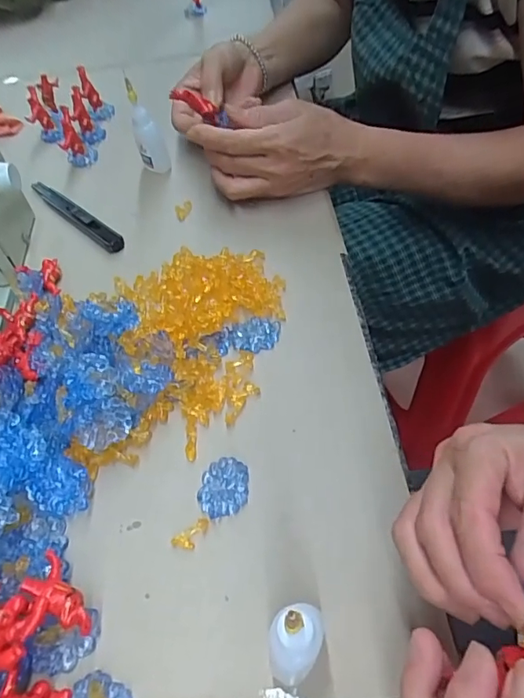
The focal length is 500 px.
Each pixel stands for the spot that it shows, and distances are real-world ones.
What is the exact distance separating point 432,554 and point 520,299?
48.9cm

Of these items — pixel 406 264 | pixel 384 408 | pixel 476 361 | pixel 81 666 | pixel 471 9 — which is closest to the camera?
pixel 81 666

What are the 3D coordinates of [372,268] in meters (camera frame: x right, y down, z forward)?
(0.124, -0.091, 0.563)

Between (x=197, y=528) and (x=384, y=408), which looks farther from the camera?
(x=384, y=408)

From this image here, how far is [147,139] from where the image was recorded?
1.622ft

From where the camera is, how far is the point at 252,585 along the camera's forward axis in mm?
281

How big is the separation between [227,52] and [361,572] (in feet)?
1.64

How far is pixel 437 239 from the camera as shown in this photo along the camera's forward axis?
0.56 m

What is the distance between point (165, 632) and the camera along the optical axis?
27.1cm

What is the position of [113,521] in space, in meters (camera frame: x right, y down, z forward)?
(-0.093, 0.108, 0.312)

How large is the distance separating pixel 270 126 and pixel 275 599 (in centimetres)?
35.8

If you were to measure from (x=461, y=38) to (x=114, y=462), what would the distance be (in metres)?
0.46

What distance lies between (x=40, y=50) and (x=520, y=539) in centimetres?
95.7

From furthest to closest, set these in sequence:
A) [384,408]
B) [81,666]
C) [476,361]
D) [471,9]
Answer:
[476,361], [471,9], [384,408], [81,666]

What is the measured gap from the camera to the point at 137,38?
3.041ft

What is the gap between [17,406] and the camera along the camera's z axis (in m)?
0.34

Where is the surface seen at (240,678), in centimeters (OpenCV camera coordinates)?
(-1.1, 16.9, 25.6)

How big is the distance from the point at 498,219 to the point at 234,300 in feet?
1.08

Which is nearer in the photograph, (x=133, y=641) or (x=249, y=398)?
(x=133, y=641)

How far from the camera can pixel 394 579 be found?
0.27m

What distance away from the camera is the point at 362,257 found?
562 millimetres

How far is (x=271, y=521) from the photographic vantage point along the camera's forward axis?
299 millimetres
